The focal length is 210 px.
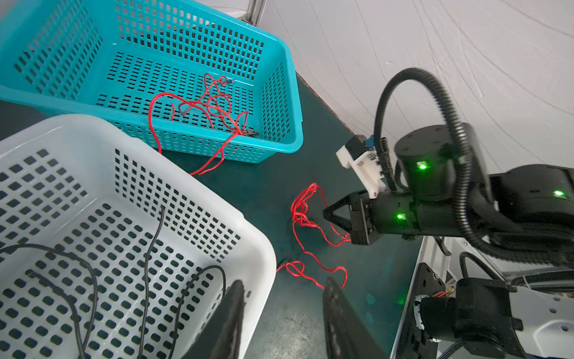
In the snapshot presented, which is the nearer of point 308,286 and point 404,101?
point 308,286

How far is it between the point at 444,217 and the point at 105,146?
37.9 centimetres

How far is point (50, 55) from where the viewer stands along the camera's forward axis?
0.248 metres

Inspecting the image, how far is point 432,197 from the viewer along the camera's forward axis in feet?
0.784

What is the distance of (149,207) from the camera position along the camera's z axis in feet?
0.844

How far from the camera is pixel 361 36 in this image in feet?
1.631

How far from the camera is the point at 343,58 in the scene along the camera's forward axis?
0.546m

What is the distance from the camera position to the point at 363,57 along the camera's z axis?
0.516 meters

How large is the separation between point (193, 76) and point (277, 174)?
0.253 metres

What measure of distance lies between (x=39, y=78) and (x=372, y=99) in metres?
0.617

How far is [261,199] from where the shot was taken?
371mm

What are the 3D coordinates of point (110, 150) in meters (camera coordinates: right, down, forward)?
(-0.189, -0.029, 0.217)

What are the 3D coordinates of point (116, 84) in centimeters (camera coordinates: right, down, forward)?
(-28.6, -14.9, 33.8)

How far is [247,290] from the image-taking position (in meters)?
0.225

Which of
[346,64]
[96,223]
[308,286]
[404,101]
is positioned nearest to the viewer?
[96,223]

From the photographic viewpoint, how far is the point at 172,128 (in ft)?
0.785

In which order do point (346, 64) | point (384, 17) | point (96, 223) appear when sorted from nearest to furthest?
point (96, 223), point (384, 17), point (346, 64)

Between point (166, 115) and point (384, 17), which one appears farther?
point (384, 17)

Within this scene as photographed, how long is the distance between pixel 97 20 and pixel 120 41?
1.60 inches

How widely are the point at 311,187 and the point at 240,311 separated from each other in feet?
1.141

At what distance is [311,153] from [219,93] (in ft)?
0.737

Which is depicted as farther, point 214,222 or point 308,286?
point 308,286

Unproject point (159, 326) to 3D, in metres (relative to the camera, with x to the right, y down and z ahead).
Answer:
(-0.148, 0.159, 0.239)
